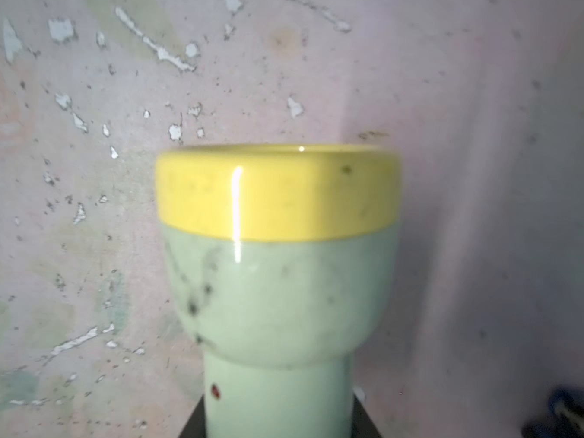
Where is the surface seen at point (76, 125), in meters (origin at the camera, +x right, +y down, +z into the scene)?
(-0.105, -0.042, 0.136)

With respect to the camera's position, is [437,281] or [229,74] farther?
[437,281]

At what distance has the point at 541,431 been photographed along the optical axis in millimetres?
164

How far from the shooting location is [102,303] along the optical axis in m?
0.150

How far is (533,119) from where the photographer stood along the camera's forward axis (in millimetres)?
147

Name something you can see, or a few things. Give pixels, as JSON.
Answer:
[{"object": "pale green flashlight", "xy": [279, 281]}]

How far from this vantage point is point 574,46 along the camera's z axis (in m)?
0.143

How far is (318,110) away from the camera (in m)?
0.142

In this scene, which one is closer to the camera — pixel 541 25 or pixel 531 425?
pixel 541 25

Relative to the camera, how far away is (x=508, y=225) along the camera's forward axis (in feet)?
0.509

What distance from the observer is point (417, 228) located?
153 millimetres

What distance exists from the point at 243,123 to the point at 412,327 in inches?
5.27

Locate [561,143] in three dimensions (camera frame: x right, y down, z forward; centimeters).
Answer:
(12.7, -3.3, 15.0)

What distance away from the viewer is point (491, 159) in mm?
149

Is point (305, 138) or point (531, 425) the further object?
point (531, 425)

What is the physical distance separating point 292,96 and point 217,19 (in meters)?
0.046

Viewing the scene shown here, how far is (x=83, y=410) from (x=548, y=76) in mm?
293

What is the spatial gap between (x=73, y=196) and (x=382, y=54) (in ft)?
0.534
